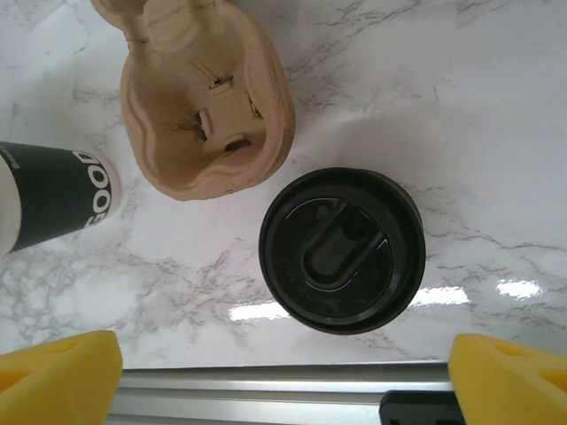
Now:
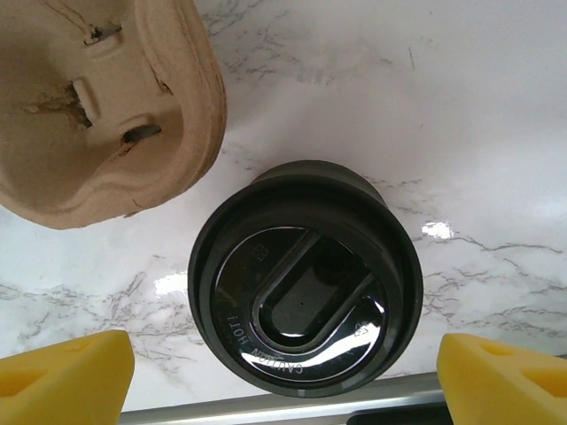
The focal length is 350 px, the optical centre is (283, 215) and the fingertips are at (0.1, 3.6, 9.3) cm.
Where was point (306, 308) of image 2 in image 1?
[336, 255]
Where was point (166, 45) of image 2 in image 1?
[259, 85]
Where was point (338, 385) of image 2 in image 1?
[356, 316]
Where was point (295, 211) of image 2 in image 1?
[332, 186]
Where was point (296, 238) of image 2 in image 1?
[331, 206]
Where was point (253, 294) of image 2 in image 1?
[301, 244]
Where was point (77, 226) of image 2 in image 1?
[193, 198]
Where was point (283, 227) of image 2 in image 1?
[323, 198]
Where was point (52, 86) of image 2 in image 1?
[187, 114]
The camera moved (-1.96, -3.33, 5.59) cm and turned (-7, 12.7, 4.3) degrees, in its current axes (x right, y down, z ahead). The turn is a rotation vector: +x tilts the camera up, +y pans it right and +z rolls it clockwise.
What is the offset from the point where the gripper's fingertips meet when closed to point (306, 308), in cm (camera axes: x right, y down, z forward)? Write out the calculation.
In image 1: (336, 255)
Lens distortion: small
Without the rotation = (336, 255) rotated by (7, -12.7, -4.3) degrees = (259, 211)
Parallax in y = 211 - 308 = -97 px
Pixels from centre = 211 - 215 = -4 px
Depth = (focal length * move down - pixels from centre * move ahead) / parallax = (350 * (-3.33) - (-4) * 5.59) / (-97) = (-1165.5 - (-22.36)) / (-97) = -1143.14 / (-97) = 11.8 cm
Right of the camera = (x - centre x) * depth / focal length = (306 - 283) * 11.8 / 350 = 0.8 cm
Down from the camera = (y - centre y) * depth / focal length = (308 - 215) * 11.8 / 350 = 3.1 cm
Offset = (right, down, depth) - fingertips = (0.8, 3.1, 11.8) - (0.1, 3.6, 9.3) = (0.7, -0.5, 2.5) cm
Between the fingers? no
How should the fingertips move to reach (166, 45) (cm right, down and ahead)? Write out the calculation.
In image 1: (259, 85)
Lens distortion: small
Without the rotation = (259, 85) rotated by (7, -12.7, -4.3) degrees = (162, 32)
Parallax in y = 32 - 45 = -13 px
Pixels from centre = 32 - 215 = -183 px
Depth = (focal length * move down - pixels from centre * move ahead) / parallax = (350 * (-3.33) - (-183) * 5.59) / (-13) = (-1165.5 - (-1022.97)) / (-13) = -142.53 / (-13) = 11.0 cm
Right of the camera = (x - centre x) * depth / focal length = (166 - 283) * 11.0 / 350 = -3.7 cm
Down from the camera = (y - centre y) * depth / focal length = (45 - 215) * 11.0 / 350 = -5.3 cm
Offset = (right, down, depth) - fingertips = (-3.7, -5.3, 11.0) - (0.1, 3.6, 9.3) = (-3.8, -8.9, 1.7) cm
Between the fingers? no
